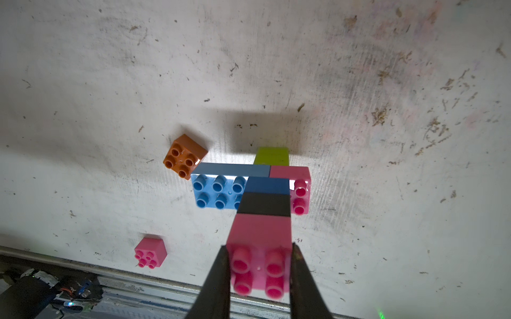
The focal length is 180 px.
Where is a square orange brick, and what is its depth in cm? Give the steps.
Pixel: (184, 157)
Endpoints: (174, 171), (194, 141)
Apparent span = √((194 − 174)² + (171 − 141)²) = 36 px
True span ≈ 3.6 cm
Distance from the camera = focal length × true span ÷ apparent span = 180 × 3.6 ÷ 36 = 18.0 cm
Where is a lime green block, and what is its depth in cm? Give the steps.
Pixel: (272, 156)
Endpoints: (255, 155), (288, 156)
Apparent span = √((288 − 255)² + (156 − 155)²) = 33 px
True span ≈ 3.2 cm
Distance from the camera = focal length × true span ÷ apparent span = 180 × 3.2 ÷ 33 = 17.5 cm
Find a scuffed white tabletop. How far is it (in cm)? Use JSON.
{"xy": [359, 83], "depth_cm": 15.8}
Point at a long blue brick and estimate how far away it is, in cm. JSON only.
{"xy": [218, 190], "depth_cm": 14.4}
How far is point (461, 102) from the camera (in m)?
0.156
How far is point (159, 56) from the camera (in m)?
0.165
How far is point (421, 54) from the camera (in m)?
0.146
